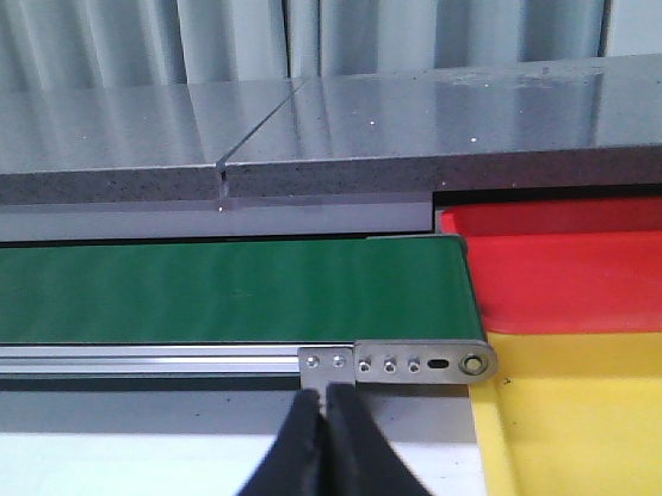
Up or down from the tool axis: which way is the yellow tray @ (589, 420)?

down

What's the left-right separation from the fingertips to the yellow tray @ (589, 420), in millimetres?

right: 162 mm

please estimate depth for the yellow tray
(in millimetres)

approx. 364 mm

